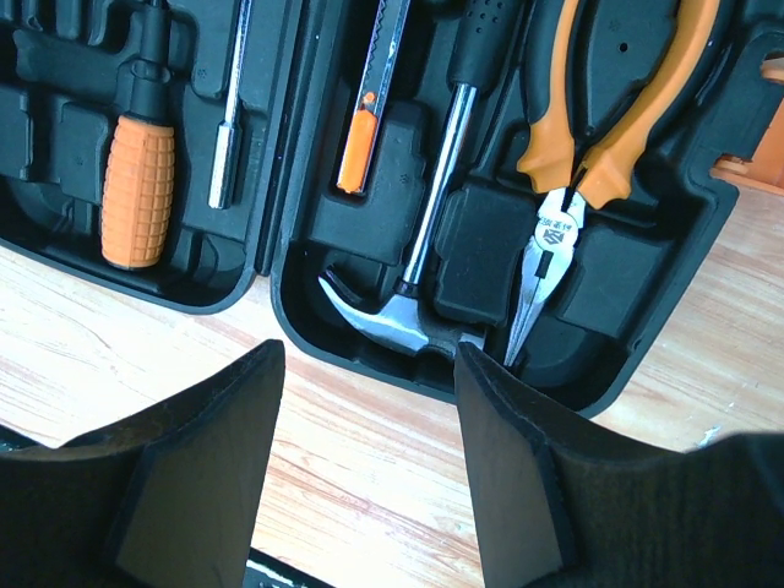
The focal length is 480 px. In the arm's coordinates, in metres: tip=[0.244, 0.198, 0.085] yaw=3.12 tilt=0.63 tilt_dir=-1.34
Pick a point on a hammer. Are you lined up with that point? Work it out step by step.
Hammer: pixel (404, 325)
Where the gripper would land if it went straight down: (393, 308)
Error right in the picture ≈ 0.005 m
Error up in the picture ≈ -0.007 m
Picture right, in the arm's axes = (cos(yaw), sin(yaw)) = (cos(3.12), sin(3.12)) = (-1.000, 0.022)
Picture up, in the arm's axes = (-sin(yaw), cos(yaw)) = (-0.022, -1.000)
Move = error right × picture right + error up × picture up = 0.005 × (-1.000, 0.022) + (-0.007) × (-0.022, -1.000) = (-0.005, 0.007) m
Goal = tip + move = (0.244, 0.198) + (-0.005, 0.007) = (0.239, 0.205) m
Distance to move = √((-0.005)² + 0.007²) = 0.009 m
Lined up (within 0.02 m)? 0.009 < 0.02, so yes
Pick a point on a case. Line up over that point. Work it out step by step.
Case: pixel (289, 226)
Where the gripper would land if it went straight down: (393, 308)
Error right in the picture ≈ -0.039 m
Error up in the picture ≈ 0.033 m
Picture right, in the arm's axes = (cos(yaw), sin(yaw)) = (cos(3.12), sin(3.12)) = (-1.000, 0.022)
Picture up, in the arm's axes = (-sin(yaw), cos(yaw)) = (-0.022, -1.000)
Move = error right × picture right + error up × picture up = -0.039 × (-1.000, 0.022) + 0.033 × (-0.022, -1.000) = (0.038, -0.034) m
Goal = tip + move = (0.244, 0.198) + (0.038, -0.034) = (0.282, 0.164) m
Distance to move = √(0.038² + (-0.034)²) = 0.051 m
Lined up already (within 0.02 m)? 0.051 ≥ 0.02, so no
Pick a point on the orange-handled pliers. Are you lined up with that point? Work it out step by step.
Orange-handled pliers: pixel (600, 180)
Where the gripper would land if it went straight down: (393, 308)
Error right in the picture ≈ 0.074 m
Error up in the picture ≈ 0.052 m
Picture right, in the arm's axes = (cos(yaw), sin(yaw)) = (cos(3.12), sin(3.12)) = (-1.000, 0.022)
Picture up, in the arm's axes = (-sin(yaw), cos(yaw)) = (-0.022, -1.000)
Move = error right × picture right + error up × picture up = 0.074 × (-1.000, 0.022) + 0.052 × (-0.022, -1.000) = (-0.075, -0.050) m
Goal = tip + move = (0.244, 0.198) + (-0.075, -0.050) = (0.169, 0.148) m
Distance to move = √((-0.075)² + (-0.050)²) = 0.090 m
Lined up (within 0.02 m)? 0.090 ≥ 0.02, so no
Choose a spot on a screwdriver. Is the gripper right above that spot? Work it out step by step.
Screwdriver: pixel (140, 172)
Where the gripper would land if it went straight down: (393, 308)
Error right in the picture ≈ -0.103 m
Error up in the picture ≈ 0.054 m
Picture right, in the arm's axes = (cos(yaw), sin(yaw)) = (cos(3.12), sin(3.12)) = (-1.000, 0.022)
Picture up, in the arm's axes = (-sin(yaw), cos(yaw)) = (-0.022, -1.000)
Move = error right × picture right + error up × picture up = -0.103 × (-1.000, 0.022) + 0.054 × (-0.022, -1.000) = (0.102, -0.056) m
Goal = tip + move = (0.244, 0.198) + (0.102, -0.056) = (0.346, 0.142) m
Distance to move = √(0.102² + (-0.056)²) = 0.116 m
Lined up (within 0.02 m)? 0.116 ≥ 0.02, so no
